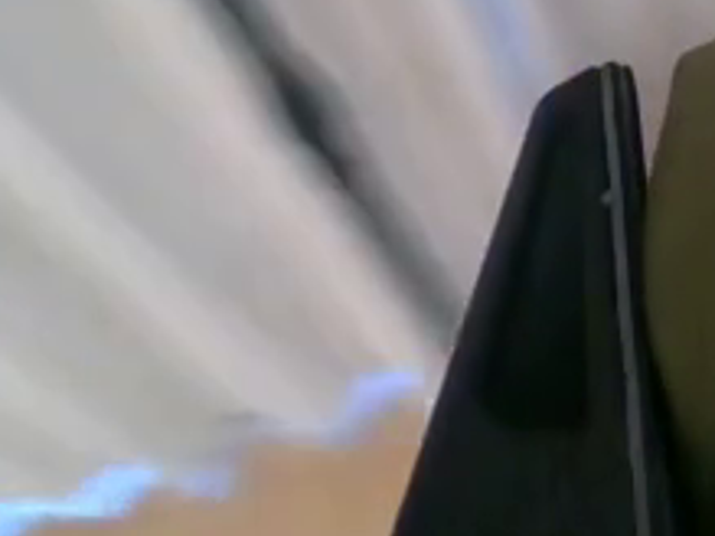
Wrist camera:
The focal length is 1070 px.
The spot at [373, 521] appears at a camera distance of 138.5 cm.
From where the picture was taken, the spot at [115, 302] is about 118.5 cm away.
Ranking the spot at [298, 37] and the spot at [119, 318] by depth, the farther comes out as the spot at [119, 318].
The distance between the camera and the spot at [99, 89] comes out to 95.2 cm.
Along the camera's viewing axis, the spot at [373, 256] is 113.4 cm out.
